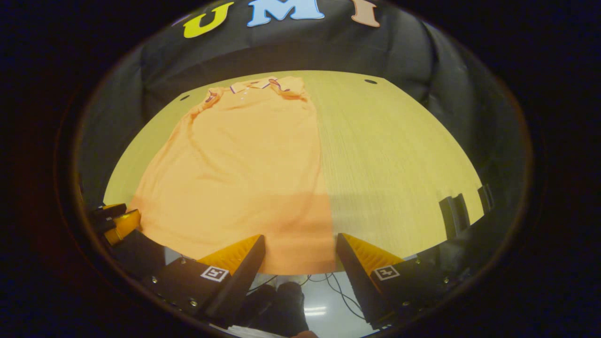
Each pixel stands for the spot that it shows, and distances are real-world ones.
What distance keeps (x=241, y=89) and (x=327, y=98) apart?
0.282m

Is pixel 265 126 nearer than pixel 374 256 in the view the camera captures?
No

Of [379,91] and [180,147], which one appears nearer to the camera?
[180,147]

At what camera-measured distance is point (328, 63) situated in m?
0.509

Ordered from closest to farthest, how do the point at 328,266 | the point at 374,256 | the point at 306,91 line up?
1. the point at 374,256
2. the point at 328,266
3. the point at 306,91

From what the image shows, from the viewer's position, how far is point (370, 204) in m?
0.166

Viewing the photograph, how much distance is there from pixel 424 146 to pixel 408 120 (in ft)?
0.340

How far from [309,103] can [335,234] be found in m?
0.299

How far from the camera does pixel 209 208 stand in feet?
0.539

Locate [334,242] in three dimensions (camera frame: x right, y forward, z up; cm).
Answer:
(3.5, 14.2, -8.4)

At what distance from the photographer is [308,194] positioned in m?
0.177

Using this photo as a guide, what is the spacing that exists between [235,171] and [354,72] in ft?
2.415

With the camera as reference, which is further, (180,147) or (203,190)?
(180,147)

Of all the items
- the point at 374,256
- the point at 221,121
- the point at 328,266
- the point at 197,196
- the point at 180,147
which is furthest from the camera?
the point at 221,121

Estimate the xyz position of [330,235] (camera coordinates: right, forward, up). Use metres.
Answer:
(0.031, 0.147, -0.076)

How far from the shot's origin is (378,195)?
173 millimetres

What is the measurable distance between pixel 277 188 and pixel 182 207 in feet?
0.484

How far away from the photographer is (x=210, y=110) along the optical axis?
0.317 metres

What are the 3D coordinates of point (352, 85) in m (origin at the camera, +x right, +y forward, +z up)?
(0.173, 0.411, 0.337)

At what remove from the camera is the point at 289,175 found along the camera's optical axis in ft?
0.633

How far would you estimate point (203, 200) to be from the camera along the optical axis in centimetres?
17.1

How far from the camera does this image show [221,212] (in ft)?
0.532

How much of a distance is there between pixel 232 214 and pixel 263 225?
4.2 centimetres
